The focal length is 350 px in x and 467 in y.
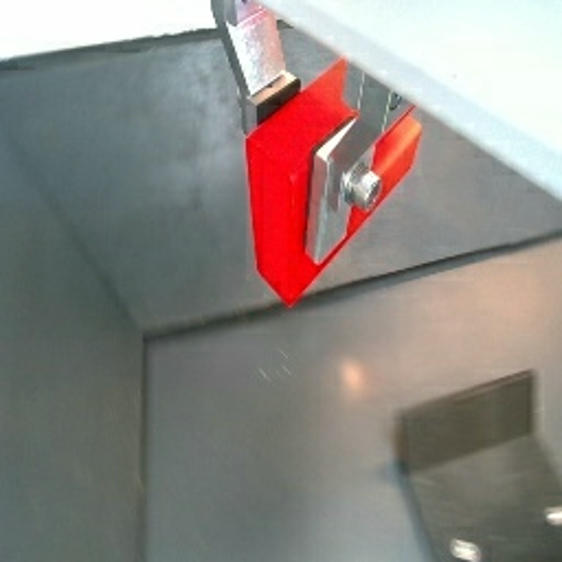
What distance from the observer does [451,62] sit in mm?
67

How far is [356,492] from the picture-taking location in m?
0.27

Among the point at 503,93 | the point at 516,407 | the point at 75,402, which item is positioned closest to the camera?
the point at 503,93

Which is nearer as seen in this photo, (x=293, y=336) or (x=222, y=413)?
(x=222, y=413)

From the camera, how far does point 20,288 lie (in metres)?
0.25

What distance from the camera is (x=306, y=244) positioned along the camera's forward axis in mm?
143

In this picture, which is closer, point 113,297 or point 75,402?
point 75,402

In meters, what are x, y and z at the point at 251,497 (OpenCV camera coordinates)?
(-0.018, 0.126, 0.268)

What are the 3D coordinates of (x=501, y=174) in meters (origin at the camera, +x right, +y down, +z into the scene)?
(0.254, -0.091, 0.381)

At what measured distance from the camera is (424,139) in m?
0.36

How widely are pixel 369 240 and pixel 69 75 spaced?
0.31 m

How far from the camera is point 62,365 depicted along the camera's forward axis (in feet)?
0.84

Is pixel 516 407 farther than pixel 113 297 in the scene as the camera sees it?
No

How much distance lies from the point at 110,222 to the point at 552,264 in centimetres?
46.9

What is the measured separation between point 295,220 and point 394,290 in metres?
0.26

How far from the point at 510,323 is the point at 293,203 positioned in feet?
1.06

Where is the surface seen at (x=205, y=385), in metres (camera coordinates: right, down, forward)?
(-0.063, 0.070, 0.314)

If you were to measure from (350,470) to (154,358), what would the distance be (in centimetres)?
19.2

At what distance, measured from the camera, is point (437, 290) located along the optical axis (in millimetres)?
366

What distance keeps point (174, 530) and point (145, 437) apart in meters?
0.06

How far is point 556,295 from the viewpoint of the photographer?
0.36 meters

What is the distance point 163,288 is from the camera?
330mm

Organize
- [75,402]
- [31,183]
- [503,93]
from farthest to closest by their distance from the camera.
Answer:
[31,183] > [75,402] > [503,93]
